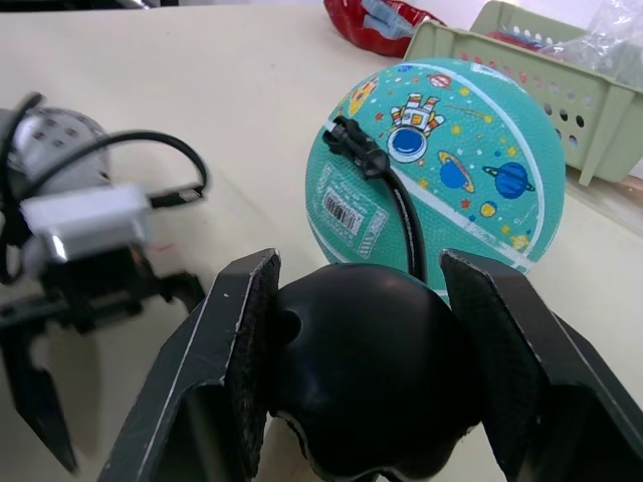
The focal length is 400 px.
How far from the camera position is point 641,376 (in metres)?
0.28

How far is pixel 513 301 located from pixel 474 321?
0.01 meters

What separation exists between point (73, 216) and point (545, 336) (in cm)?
18.2

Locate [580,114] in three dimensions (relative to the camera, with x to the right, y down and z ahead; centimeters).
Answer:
(29.7, -14.2, 44.3)

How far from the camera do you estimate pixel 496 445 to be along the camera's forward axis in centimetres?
6.8

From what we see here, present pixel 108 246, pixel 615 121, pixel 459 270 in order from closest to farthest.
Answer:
pixel 459 270 < pixel 108 246 < pixel 615 121

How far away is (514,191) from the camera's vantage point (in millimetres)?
195

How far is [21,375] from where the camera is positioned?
0.581ft

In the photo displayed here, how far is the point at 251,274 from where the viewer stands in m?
0.08

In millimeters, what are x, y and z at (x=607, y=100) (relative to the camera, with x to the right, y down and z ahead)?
(310, -150, 417)

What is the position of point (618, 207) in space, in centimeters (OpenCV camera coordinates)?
(34.4, -3.7, 44.7)

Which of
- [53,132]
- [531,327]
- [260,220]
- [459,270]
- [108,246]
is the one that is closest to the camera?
[531,327]

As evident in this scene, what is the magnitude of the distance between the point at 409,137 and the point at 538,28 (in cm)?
58.1

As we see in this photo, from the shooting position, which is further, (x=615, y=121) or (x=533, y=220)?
(x=615, y=121)

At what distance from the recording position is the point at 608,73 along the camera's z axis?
446 millimetres

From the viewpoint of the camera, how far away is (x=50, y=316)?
0.613 feet

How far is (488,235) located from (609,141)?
35.5cm

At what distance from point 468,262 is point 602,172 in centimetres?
49.0

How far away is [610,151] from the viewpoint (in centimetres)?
44.1

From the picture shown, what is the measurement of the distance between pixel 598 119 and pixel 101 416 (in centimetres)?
53.4

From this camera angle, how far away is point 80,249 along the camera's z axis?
0.576ft

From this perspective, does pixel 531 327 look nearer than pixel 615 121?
Yes

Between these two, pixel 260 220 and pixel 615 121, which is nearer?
pixel 260 220
